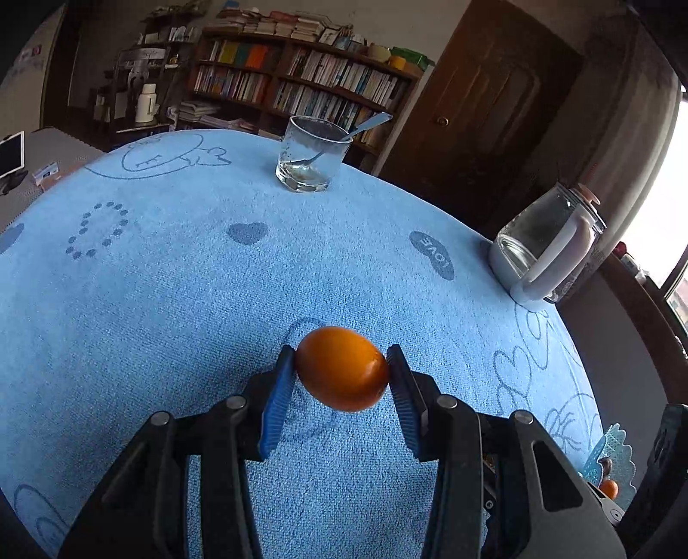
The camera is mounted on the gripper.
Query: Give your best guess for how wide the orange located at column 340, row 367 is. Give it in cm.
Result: roughly 4.2 centimetres
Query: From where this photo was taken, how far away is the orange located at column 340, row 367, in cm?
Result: roughly 10.1 centimetres
